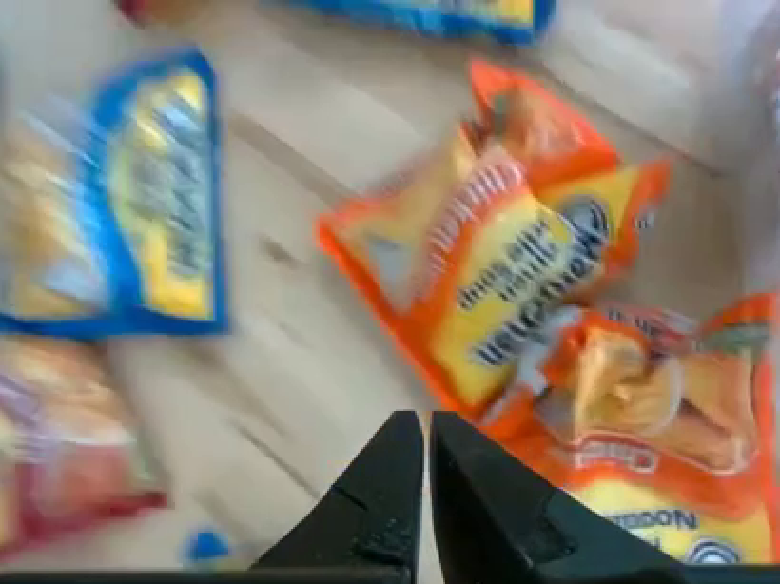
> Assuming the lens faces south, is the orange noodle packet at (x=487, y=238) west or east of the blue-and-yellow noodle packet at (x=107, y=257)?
west
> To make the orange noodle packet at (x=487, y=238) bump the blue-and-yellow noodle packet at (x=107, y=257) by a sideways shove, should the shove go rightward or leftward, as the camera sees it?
leftward
